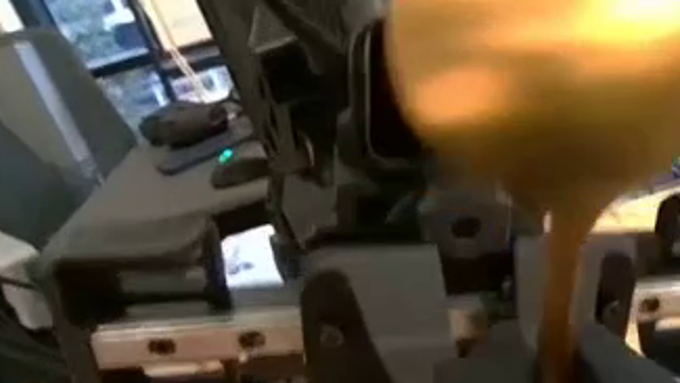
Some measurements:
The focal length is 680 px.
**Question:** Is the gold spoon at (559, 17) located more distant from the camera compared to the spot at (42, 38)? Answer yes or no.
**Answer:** No.

